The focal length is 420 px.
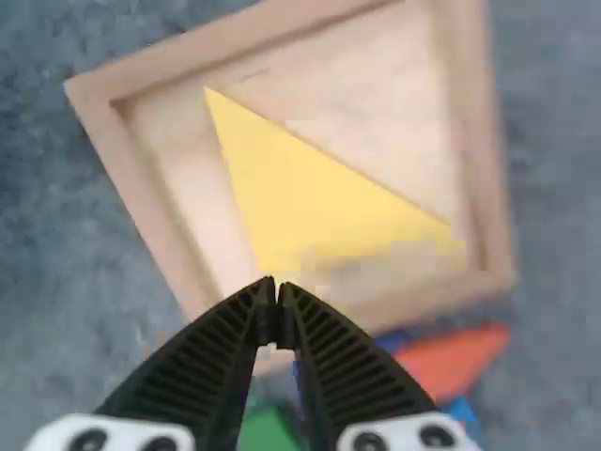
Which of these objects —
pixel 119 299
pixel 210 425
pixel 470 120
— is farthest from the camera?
pixel 119 299

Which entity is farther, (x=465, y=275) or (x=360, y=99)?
(x=465, y=275)

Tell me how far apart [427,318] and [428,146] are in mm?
72

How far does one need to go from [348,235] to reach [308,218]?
16 mm

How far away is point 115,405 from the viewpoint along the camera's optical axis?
76 mm

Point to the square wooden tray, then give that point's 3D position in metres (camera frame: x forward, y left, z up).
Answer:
(104, 123), at (0.130, 0.063, 0.031)

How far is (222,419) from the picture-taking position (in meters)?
0.081

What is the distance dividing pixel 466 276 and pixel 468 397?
0.205 ft

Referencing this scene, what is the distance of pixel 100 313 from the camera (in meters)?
0.162

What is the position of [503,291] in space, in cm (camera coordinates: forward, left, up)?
(17.4, -7.9, -2.7)

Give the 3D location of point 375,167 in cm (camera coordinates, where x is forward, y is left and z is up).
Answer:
(14.9, -2.3, 2.0)

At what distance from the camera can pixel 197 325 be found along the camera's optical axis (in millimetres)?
99

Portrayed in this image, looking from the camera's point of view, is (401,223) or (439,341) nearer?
(401,223)

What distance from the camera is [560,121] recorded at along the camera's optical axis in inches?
5.95

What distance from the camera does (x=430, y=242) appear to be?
16.0 cm

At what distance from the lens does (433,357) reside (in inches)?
6.76

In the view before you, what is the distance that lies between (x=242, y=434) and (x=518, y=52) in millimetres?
177

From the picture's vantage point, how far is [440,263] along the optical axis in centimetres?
16.5
